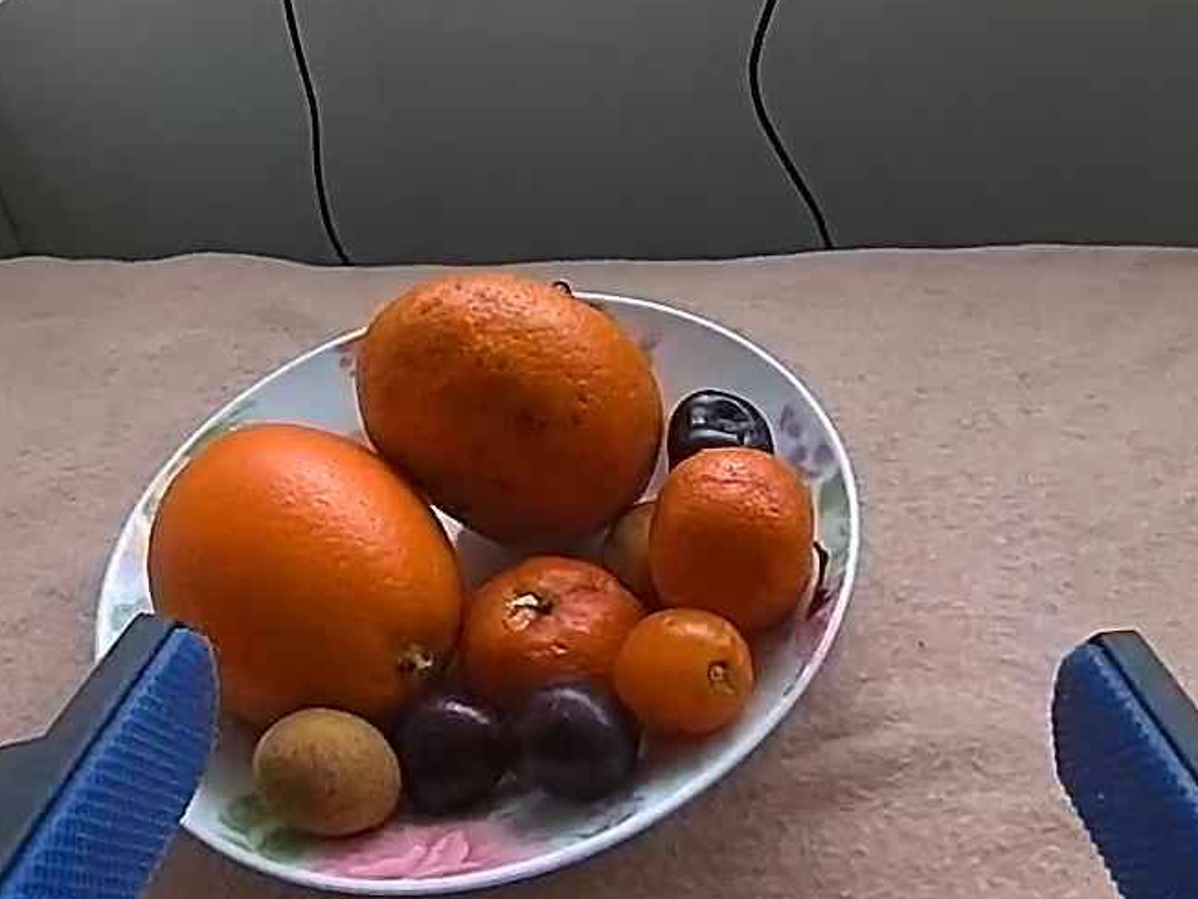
From the camera's view, which side of the kiwi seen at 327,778 should you push, right or left, to slide it away from the dark round fruit seen at 574,738?
Answer: right
If I tell you to grab whichever is farther left in the image, which do you take, the kiwi or the dark round fruit seen at 574,738?
Answer: the kiwi
